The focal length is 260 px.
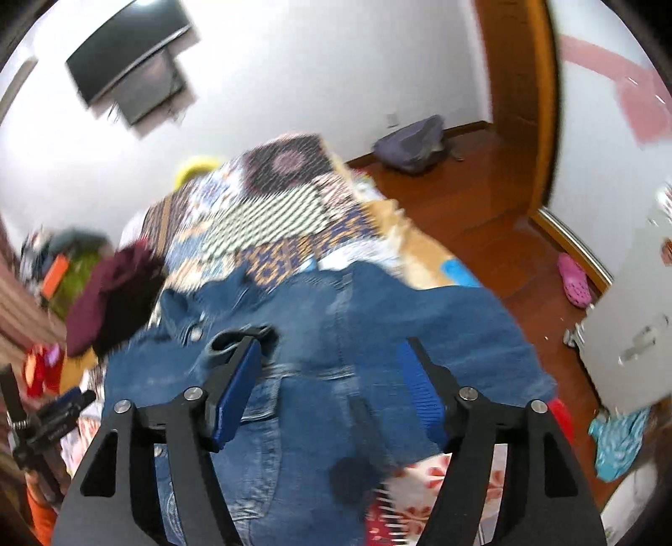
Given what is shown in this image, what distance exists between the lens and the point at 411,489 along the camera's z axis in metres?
0.144

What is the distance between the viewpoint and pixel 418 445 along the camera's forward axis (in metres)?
0.162

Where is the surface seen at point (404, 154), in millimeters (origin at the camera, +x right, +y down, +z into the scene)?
(400, -678, 1251)

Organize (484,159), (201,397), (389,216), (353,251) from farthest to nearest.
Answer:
1. (484,159)
2. (389,216)
3. (353,251)
4. (201,397)

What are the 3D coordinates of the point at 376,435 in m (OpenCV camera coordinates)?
(0.036, 0.119, 0.172)

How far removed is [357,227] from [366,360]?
225 millimetres

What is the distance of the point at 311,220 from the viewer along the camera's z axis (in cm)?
54.4

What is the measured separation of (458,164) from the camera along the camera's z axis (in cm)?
132.2

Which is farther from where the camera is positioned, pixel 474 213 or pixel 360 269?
pixel 474 213

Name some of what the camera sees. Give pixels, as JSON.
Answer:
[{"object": "wall screen", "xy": [126, 63]}]

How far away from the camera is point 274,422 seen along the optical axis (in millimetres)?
190

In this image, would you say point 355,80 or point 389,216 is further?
point 355,80

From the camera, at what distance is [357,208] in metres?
0.423

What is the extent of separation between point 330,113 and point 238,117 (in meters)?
0.533

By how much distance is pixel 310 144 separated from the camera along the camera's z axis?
72.3 centimetres

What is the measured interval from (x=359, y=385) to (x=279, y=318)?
0.427 feet

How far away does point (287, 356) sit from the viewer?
0.780ft

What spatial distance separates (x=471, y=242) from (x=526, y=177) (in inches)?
28.94
